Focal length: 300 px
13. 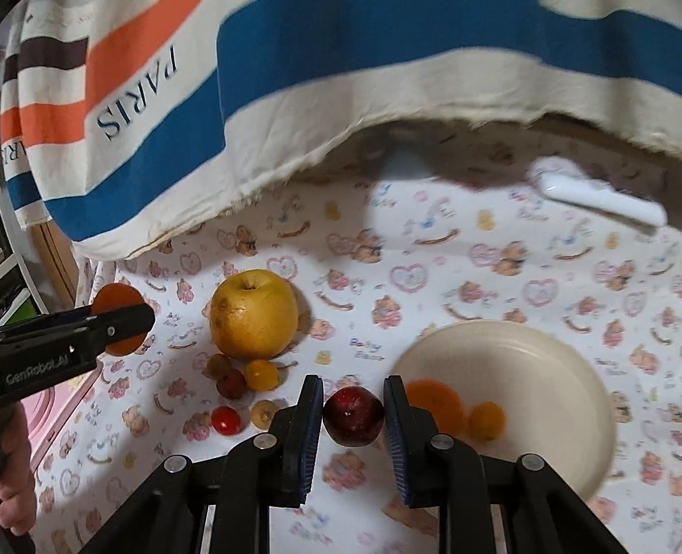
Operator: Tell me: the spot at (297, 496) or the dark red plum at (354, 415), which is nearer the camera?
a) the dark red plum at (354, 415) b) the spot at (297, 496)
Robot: b
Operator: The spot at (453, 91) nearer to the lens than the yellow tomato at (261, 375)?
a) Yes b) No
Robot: a
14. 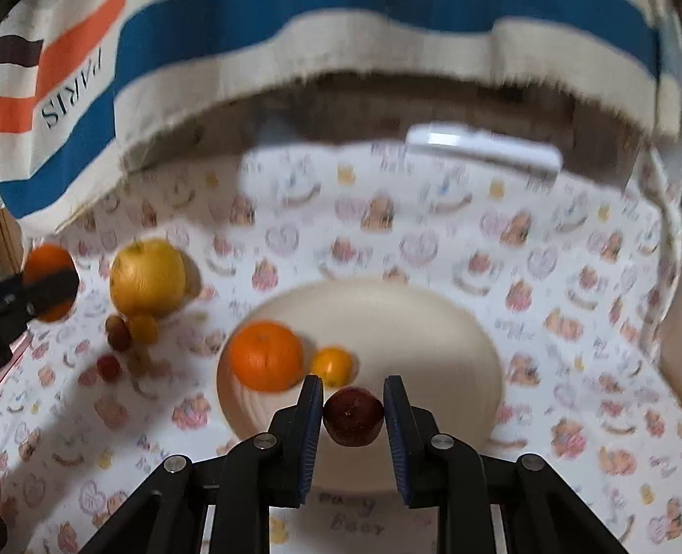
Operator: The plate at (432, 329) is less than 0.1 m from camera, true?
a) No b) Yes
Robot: a
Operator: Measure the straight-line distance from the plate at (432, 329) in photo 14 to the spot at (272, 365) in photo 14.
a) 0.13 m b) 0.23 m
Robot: a
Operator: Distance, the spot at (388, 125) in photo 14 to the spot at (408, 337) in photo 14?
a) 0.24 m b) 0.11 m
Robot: a
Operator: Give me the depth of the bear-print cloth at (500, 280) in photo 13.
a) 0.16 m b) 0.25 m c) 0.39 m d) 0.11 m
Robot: b
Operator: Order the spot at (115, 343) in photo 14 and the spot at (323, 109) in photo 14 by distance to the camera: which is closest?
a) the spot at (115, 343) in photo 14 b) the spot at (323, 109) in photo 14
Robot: a
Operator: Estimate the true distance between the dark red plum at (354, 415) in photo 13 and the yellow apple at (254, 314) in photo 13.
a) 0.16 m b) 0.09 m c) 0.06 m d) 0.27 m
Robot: a
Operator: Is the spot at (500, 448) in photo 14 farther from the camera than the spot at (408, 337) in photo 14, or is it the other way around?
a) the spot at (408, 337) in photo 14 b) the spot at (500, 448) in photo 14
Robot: a
